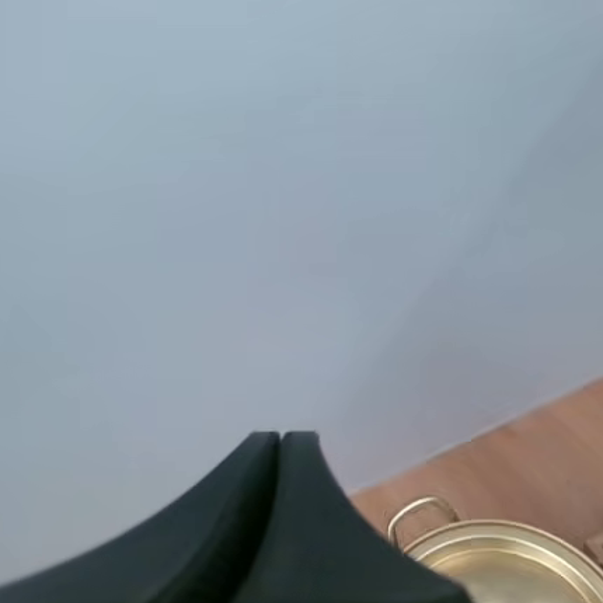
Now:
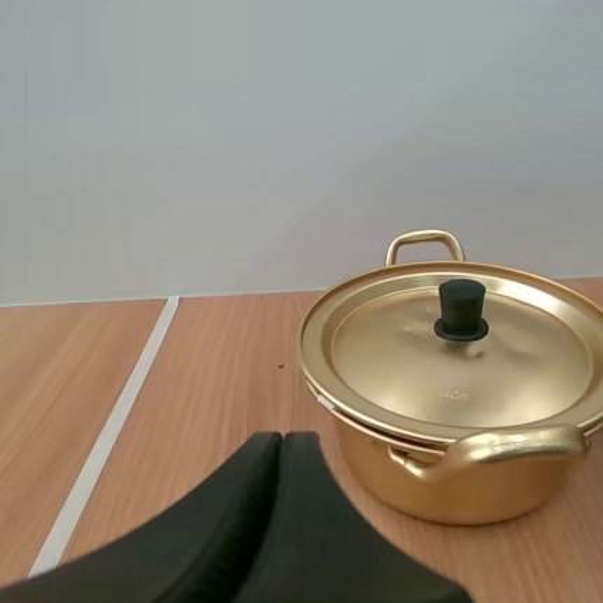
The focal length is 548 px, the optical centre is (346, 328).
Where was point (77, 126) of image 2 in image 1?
[39, 497]
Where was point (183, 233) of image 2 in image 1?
hidden
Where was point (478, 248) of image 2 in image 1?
[441, 427]
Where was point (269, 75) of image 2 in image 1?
[213, 391]
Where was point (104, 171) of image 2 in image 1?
[79, 517]
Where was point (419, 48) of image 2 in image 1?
[345, 320]
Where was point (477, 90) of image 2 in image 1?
[405, 328]
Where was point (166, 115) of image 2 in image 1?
[124, 456]
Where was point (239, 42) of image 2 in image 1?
[175, 380]
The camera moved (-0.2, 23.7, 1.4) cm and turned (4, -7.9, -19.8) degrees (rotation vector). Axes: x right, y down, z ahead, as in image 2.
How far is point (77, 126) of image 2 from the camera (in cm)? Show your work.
In image 1: (39, 497)
Lens distortion: small
Corrected for the turn = (39, 497) rotated by (-4, 7.9, 19.8) degrees = (84, 429)
Shift in y = 429 - 126 = 303 px
Pixels from centre = 429 - 328 = 101 px
Depth = (focal length * move down - pixels from centre * move ahead) / shift = (548 * 23.7 - 101 * 1.4) / 303 = (12987.6 - 141.4) / 303 = 12846.2 / 303 = 42.4 cm
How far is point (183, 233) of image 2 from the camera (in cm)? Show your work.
In image 1: hidden, so can't triangulate
Depth ~ 46.9 cm
